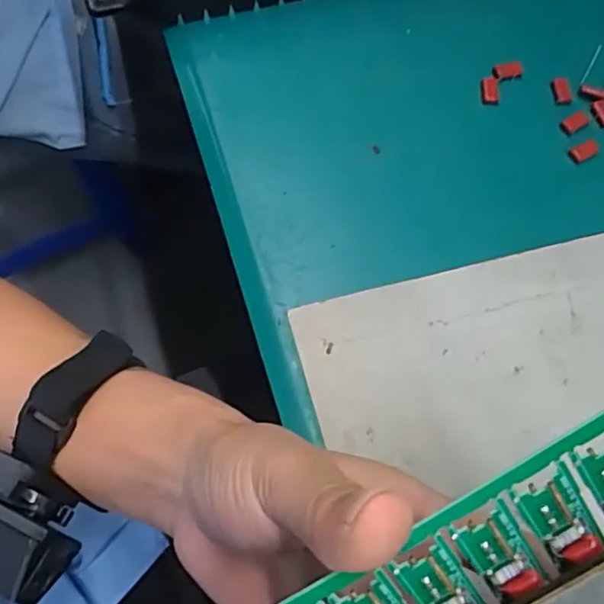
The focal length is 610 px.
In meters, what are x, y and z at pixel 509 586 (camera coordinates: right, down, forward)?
(0.051, 0.070, 0.149)

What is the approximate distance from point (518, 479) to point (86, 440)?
17.3 cm

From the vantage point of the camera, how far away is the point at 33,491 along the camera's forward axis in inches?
9.32

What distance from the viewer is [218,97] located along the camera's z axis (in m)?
0.339

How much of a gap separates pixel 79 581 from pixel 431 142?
33.6 cm

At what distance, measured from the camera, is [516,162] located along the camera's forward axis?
1.105 feet

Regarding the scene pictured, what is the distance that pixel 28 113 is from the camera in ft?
1.927

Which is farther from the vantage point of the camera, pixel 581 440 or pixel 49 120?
pixel 49 120

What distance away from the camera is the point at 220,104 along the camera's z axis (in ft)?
1.110

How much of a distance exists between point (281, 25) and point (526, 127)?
15.6 centimetres

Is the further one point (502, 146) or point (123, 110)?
point (123, 110)

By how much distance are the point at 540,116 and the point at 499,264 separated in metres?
0.103

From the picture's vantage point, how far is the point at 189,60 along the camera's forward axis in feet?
1.134

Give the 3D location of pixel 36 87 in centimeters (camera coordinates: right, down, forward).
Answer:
(-25.4, -20.6, 58.1)

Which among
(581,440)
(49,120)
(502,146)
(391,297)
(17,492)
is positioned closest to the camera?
(581,440)

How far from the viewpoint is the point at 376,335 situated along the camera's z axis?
0.980ft

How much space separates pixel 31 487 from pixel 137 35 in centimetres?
48.5

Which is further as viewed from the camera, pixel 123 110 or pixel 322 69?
pixel 123 110

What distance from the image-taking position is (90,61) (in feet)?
1.911

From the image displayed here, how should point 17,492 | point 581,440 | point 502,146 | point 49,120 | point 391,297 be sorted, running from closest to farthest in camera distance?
point 581,440, point 17,492, point 391,297, point 502,146, point 49,120

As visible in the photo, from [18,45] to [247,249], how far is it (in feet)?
1.344

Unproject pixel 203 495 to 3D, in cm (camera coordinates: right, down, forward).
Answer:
(-3.3, 6.4, 20.2)

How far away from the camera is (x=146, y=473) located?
0.770 feet
